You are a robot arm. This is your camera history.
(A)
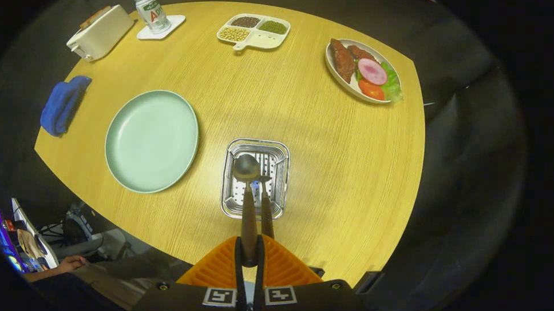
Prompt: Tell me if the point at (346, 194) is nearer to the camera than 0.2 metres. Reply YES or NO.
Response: NO

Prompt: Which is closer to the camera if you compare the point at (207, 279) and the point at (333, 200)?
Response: The point at (207, 279) is the nearer one.

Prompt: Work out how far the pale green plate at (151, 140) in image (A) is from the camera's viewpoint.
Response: Depth: 0.292 metres.

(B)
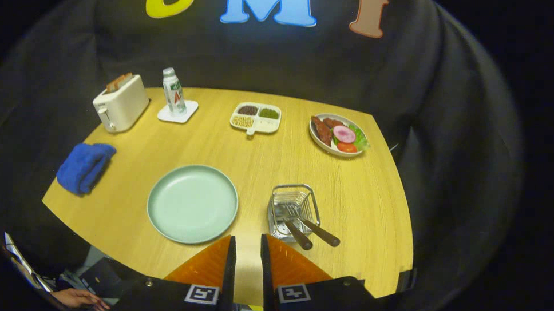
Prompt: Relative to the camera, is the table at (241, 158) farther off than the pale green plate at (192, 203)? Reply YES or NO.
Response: YES

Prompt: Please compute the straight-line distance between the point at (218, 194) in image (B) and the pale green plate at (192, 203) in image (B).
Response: About 0.062 metres.

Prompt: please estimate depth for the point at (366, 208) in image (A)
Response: Looks like 0.316 metres.

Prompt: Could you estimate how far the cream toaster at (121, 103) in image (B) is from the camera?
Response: Roughly 0.443 metres.

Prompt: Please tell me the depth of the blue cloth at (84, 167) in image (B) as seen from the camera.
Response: 0.299 metres.

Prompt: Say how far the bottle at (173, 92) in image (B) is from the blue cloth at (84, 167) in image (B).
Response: Just about 0.385 metres.

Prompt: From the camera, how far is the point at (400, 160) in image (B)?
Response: That's 0.722 metres.

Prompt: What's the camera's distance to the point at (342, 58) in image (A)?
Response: Maybe 0.332 metres.

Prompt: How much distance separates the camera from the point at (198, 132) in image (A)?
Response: I'd estimate 0.280 metres.

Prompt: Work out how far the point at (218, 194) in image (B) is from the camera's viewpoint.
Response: Estimated at 0.385 metres.

